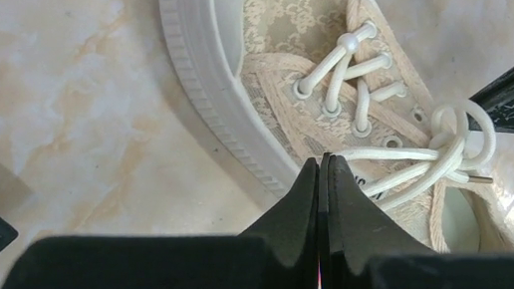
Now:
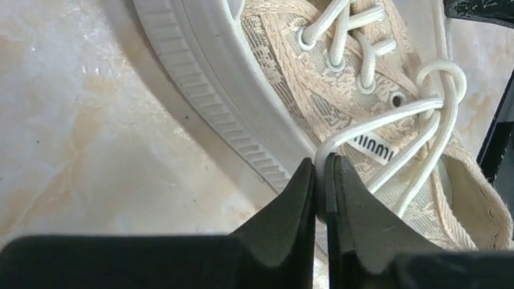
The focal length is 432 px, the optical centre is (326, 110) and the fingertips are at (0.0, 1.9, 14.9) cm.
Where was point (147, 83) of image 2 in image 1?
[183, 122]
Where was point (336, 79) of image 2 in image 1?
[330, 124]
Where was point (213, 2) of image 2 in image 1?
[217, 64]
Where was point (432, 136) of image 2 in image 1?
[423, 171]
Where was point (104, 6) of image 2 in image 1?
[150, 64]
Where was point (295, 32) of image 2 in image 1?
[291, 84]
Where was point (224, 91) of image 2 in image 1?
[236, 132]
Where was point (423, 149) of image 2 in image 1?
[406, 183]
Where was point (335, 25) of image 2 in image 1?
[330, 76]
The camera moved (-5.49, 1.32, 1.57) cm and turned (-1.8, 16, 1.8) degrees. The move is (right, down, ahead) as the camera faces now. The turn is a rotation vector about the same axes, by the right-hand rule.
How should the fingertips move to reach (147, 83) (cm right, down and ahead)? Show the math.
In image 1: (183, 122)
Lens distortion: small
Corrected for the turn = (183, 122) rotated by (1.8, -16, -1.8) degrees = (32, 116)
Disparity in x = 32 - 147 = -115 px
Pixels from centre = 32 - 326 = -294 px
Depth = (focal length · move right - pixels from centre · move ahead) / disparity = (432 · (-5.49) - (-294) · 1.57) / (-115) = (-2371.68 - (-461.58)) / (-115) = -1910.1 / (-115) = 16.6 cm
Right of the camera = (x - centre x) · depth / focal length = (147 - 326) · 16.6 / 432 = -6.9 cm
Down from the camera = (y - centre y) · depth / focal length = (83 - 110) · 16.6 / 432 = -1.0 cm
From the fingertips = (right, down, depth) - fingertips = (-6.9, -1.0, 16.6) - (0.0, 1.9, 14.9) = (-6.9, -2.9, 1.7) cm
Is that point where the fingertips would close? no
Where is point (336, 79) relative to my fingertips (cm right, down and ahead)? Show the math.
In image 1: (330, 124)
Lens distortion: small
Corrected for the turn = (330, 124) rotated by (1.8, -16, -1.8) degrees = (207, 112)
Disparity in x = 207 - 336 = -129 px
Pixels from centre = 207 - 326 = -119 px
Depth = (focal length · move right - pixels from centre · move ahead) / disparity = (432 · (-5.49) - (-119) · 1.57) / (-129) = (-2371.68 - (-186.83)) / (-129) = -2184.85 / (-129) = 16.9 cm
Right of the camera = (x - centre x) · depth / focal length = (336 - 326) · 16.9 / 432 = 0.4 cm
Down from the camera = (y - centre y) · depth / focal length = (79 - 110) · 16.9 / 432 = -1.2 cm
From the fingertips = (right, down, depth) - fingertips = (0.4, -1.2, 16.9) - (0.0, 1.9, 14.9) = (0.4, -3.1, 2.0) cm
Is that point where the fingertips would close? no
